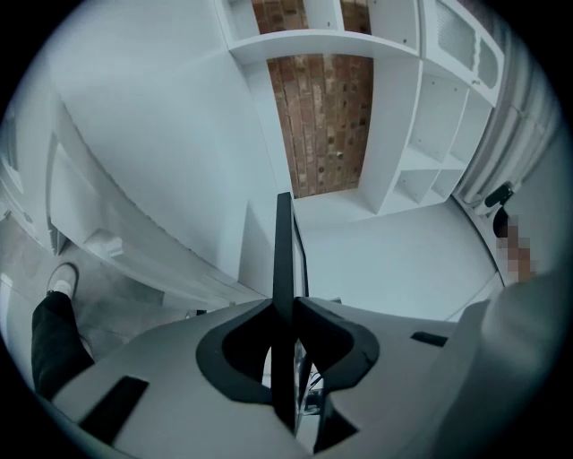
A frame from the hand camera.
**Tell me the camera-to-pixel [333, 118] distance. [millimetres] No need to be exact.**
528 millimetres

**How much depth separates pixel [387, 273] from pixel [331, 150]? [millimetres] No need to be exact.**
113 millimetres

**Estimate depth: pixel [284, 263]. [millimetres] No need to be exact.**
109 millimetres

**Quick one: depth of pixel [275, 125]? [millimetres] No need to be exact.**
468 millimetres

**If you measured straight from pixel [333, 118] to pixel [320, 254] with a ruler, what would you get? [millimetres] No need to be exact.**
660 millimetres

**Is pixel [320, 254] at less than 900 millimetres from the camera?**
yep

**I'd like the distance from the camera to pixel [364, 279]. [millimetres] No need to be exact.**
556 millimetres

